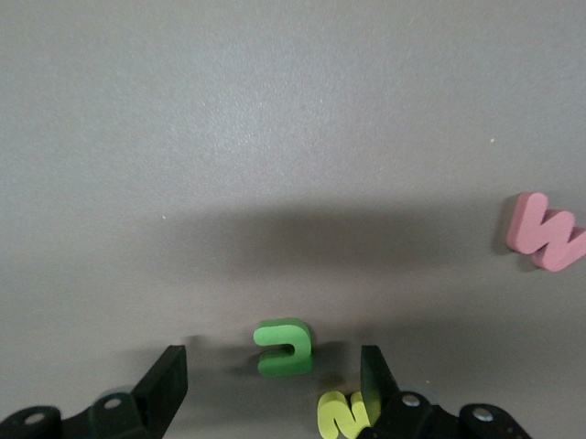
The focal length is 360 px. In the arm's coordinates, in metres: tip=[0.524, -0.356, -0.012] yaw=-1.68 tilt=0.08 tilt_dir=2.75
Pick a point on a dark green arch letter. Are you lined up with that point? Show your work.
Dark green arch letter: pixel (302, 346)
Going straight down, the gripper lands at: (273, 357)
Gap right in the image ~ 0.014 m
Gap up in the image ~ 0.011 m
Image right, in the arm's axes = (cos(yaw), sin(yaw)) = (cos(-1.68), sin(-1.68)) = (-0.109, -0.994)
Image up, in the arm's axes = (-sin(yaw), cos(yaw)) = (0.994, -0.109)
Move = gap right * image right + gap up * image up = 0.014 * (-0.109, -0.994) + 0.011 * (0.994, -0.109) = (0.009, -0.015) m
Goal = tip + move = (0.524, -0.356) + (0.009, -0.015) = (0.533, -0.371) m
Distance to move = sqrt(0.009**2 + (-0.015)**2) = 0.017 m
Lined up (within 0.02 m)? 0.017 < 0.02, so yes
